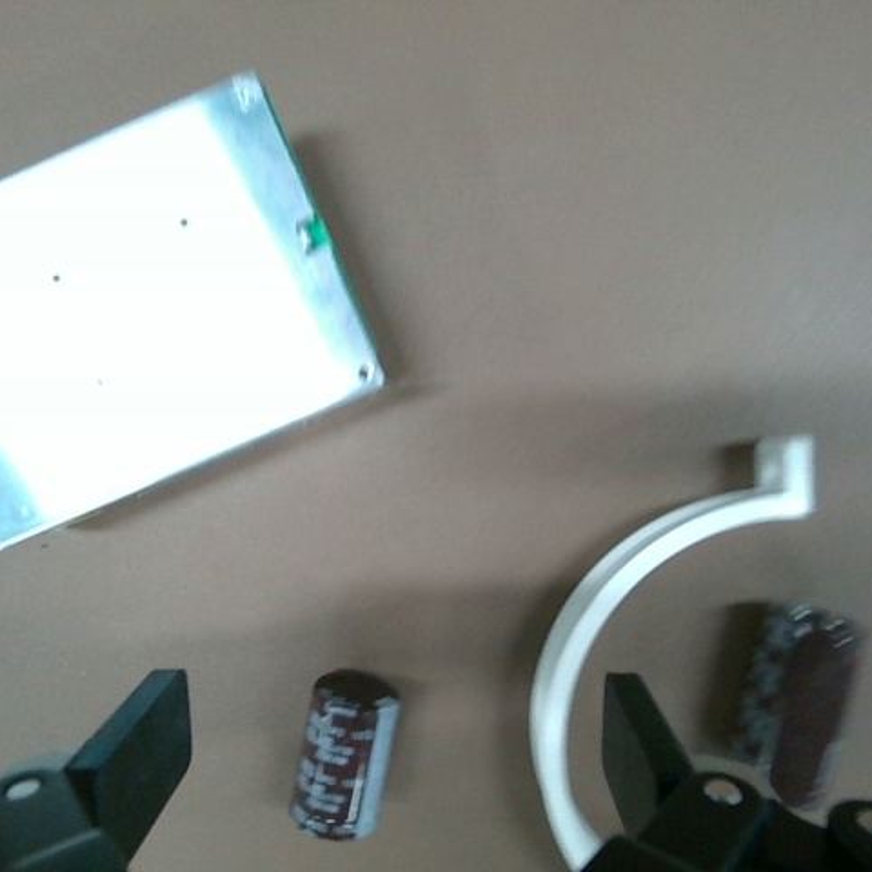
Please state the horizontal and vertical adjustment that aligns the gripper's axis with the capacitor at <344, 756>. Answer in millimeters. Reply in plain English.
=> The alignment correction needed for the capacitor at <344, 756> in the gripper's frame is 21 millimeters to the left and 45 millimeters down.
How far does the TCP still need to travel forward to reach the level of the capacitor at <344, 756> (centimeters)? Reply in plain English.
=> Only counting the approach direction, the capacitor at <344, 756> is forward of the fingertip plane by 6 centimeters.
